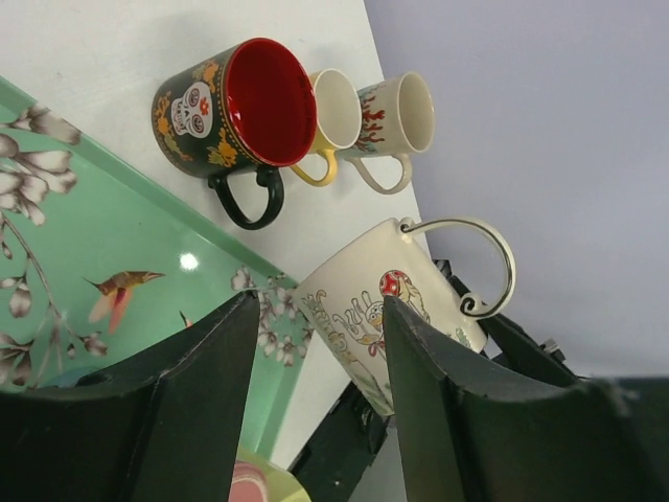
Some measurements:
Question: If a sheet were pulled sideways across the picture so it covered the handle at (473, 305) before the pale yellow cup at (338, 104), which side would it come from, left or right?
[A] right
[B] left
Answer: [A] right

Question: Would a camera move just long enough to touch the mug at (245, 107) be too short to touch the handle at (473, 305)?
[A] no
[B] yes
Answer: [A] no

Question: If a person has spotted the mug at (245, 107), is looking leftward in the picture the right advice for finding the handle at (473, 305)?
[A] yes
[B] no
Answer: [B] no

